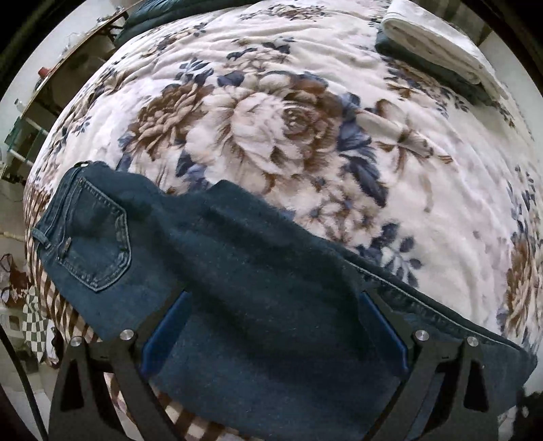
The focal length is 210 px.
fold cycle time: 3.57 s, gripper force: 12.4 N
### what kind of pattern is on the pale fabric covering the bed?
it has a pattern of big flowers and leaves in brown and blue-grey.

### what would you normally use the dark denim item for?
wearing as clothing

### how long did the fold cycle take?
the fold cycle took 3.57 s.

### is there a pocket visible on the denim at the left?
yes, there is

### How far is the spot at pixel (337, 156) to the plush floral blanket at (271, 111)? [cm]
9.4

